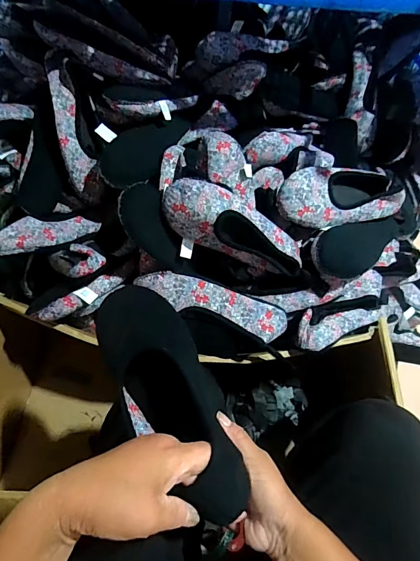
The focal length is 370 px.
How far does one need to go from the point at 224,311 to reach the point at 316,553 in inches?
13.39

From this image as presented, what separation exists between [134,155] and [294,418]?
2.002ft

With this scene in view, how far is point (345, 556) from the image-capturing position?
13.24 inches

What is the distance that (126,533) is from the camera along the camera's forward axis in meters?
0.27

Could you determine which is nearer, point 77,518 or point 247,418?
point 77,518

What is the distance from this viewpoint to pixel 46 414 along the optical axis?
0.82m

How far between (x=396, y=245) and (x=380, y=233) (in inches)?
4.99

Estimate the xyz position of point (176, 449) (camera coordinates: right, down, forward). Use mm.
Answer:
(-27, 138, 303)

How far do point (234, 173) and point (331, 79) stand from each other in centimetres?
47.4

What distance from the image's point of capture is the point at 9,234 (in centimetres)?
61.3

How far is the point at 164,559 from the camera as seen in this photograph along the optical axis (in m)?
0.39

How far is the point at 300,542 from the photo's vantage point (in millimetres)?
342

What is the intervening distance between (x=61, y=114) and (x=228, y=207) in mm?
343

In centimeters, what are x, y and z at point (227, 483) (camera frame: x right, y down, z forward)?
(1.6, 18.9, 34.5)

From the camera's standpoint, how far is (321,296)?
2.113 feet

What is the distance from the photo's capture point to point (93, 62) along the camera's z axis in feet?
2.34

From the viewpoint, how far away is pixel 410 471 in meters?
0.40

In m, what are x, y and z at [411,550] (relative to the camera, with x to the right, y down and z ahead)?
(0.212, 0.284, 0.390)

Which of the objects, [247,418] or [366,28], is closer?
[247,418]

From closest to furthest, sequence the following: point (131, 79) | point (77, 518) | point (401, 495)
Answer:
point (77, 518) < point (401, 495) < point (131, 79)

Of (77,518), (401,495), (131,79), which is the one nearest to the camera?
(77,518)

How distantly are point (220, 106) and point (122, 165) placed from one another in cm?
27.7

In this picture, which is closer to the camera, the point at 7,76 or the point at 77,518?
the point at 77,518
